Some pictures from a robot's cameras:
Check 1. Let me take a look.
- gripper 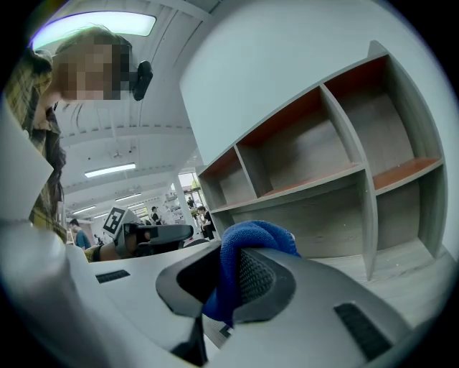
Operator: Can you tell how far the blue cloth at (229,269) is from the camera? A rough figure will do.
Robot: About 0.09 m
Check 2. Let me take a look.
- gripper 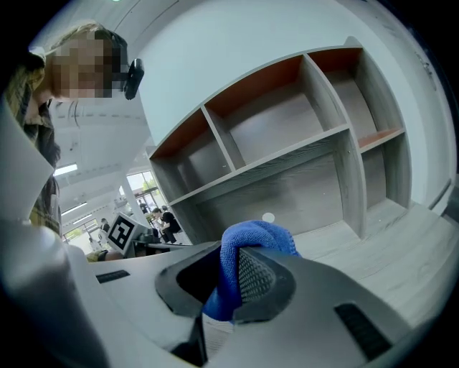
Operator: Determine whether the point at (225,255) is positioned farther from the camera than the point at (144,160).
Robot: No
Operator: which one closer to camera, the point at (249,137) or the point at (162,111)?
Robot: The point at (249,137)
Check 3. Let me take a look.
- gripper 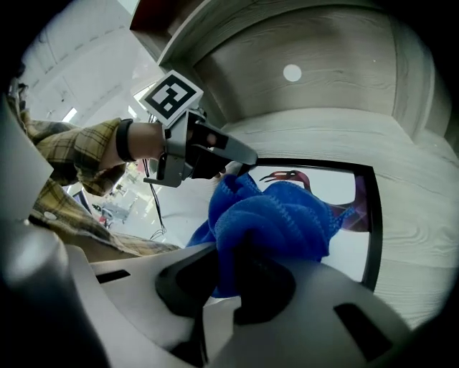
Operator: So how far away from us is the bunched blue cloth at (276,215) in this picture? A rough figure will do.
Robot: About 0.09 m
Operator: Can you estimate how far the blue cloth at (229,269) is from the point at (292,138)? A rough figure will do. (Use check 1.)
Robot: About 0.42 m
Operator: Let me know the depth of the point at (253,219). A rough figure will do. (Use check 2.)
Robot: About 0.44 m
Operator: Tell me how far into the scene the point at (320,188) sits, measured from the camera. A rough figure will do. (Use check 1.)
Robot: About 0.29 m
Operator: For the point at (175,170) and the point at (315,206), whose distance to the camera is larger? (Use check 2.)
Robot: The point at (175,170)
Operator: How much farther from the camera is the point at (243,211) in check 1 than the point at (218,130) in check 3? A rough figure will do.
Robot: 0.43 m
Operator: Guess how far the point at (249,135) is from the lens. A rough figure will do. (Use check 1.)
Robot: About 0.33 m
